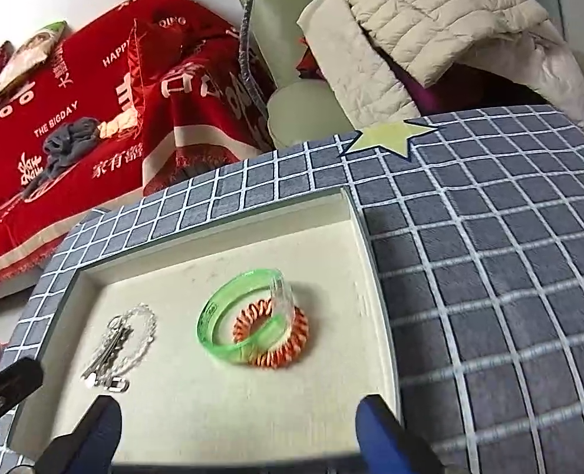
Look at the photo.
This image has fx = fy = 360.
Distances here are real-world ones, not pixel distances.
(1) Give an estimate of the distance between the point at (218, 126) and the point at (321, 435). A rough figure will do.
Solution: The distance of the point at (218, 126) from the point at (321, 435) is about 851 millimetres.
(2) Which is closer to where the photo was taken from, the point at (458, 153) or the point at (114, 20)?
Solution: Between the point at (458, 153) and the point at (114, 20), the one closer to the camera is the point at (458, 153).
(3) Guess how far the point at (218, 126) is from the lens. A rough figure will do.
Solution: Along the camera's viewing axis, the point at (218, 126) is 905 millimetres out.
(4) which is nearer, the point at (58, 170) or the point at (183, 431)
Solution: Between the point at (58, 170) and the point at (183, 431), the one that comes first in depth is the point at (183, 431).
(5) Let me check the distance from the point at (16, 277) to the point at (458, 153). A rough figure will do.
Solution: The direct distance between the point at (16, 277) and the point at (458, 153) works out to 1649 millimetres.
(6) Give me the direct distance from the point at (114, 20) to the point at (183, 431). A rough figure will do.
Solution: The direct distance between the point at (114, 20) and the point at (183, 431) works out to 1683 millimetres.
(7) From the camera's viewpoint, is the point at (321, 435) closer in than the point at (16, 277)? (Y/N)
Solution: Y
